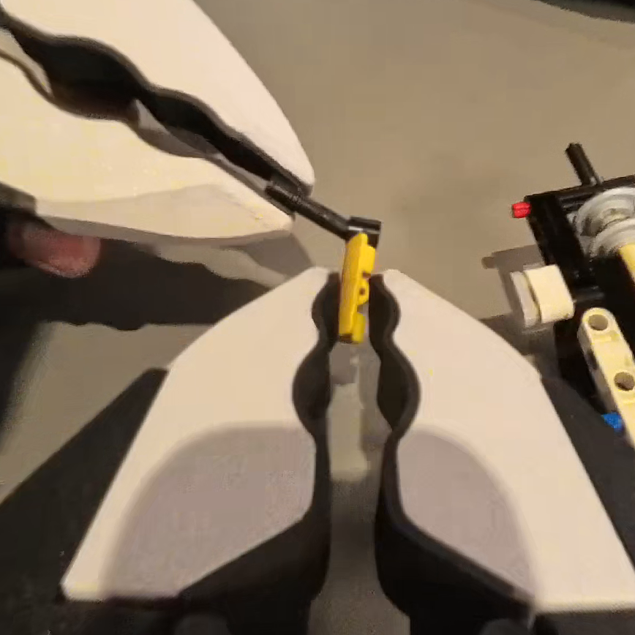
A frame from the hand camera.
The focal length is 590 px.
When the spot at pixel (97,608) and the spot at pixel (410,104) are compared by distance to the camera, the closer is the spot at pixel (97,608).
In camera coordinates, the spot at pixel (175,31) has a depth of 143 mm.
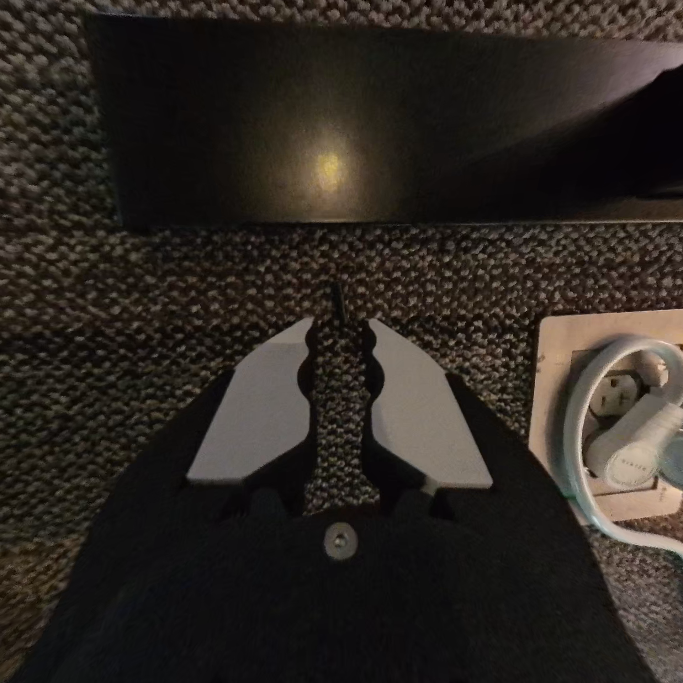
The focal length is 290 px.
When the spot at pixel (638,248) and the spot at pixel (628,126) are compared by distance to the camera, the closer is the spot at pixel (628,126).
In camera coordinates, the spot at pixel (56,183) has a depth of 139 mm.
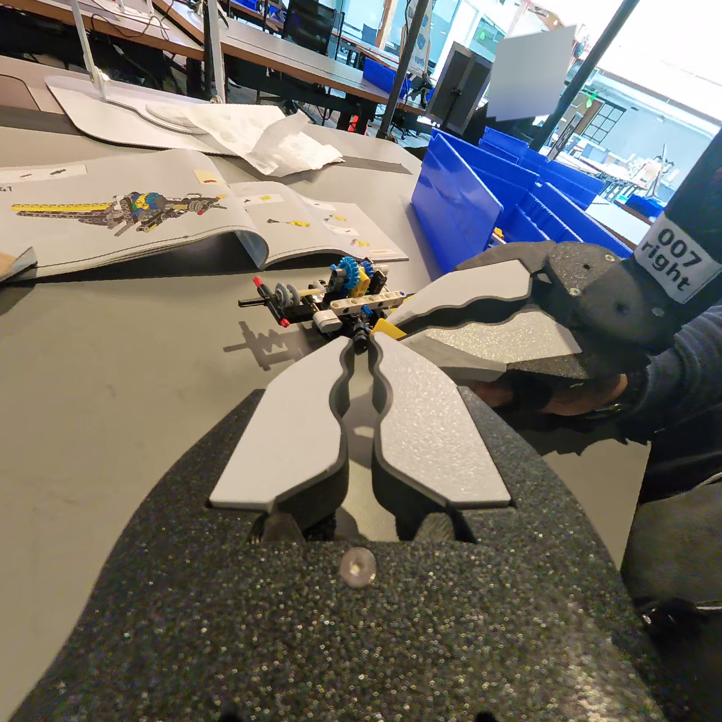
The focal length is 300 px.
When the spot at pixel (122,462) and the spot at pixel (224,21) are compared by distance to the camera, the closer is the spot at pixel (122,462).
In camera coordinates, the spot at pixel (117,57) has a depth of 1125 mm.
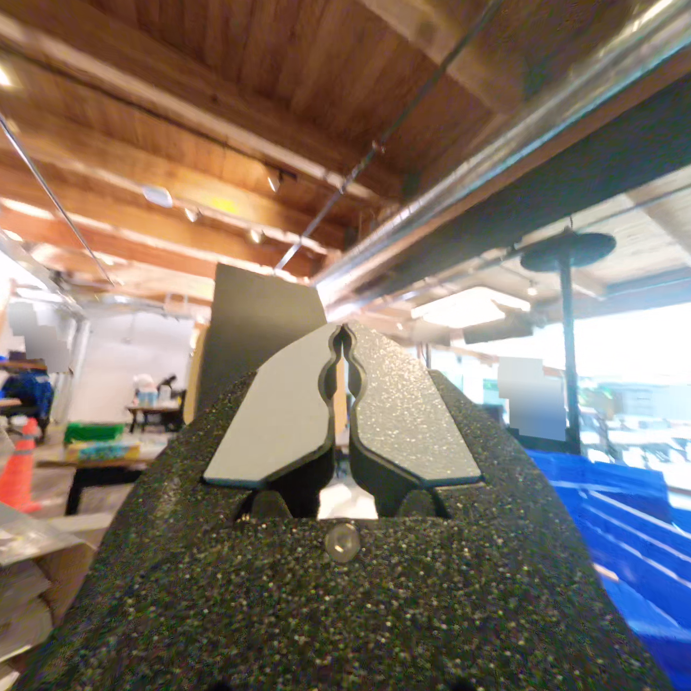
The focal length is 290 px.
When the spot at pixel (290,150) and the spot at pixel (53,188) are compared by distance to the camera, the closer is the spot at pixel (290,150).
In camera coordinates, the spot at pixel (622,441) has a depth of 4299 mm.
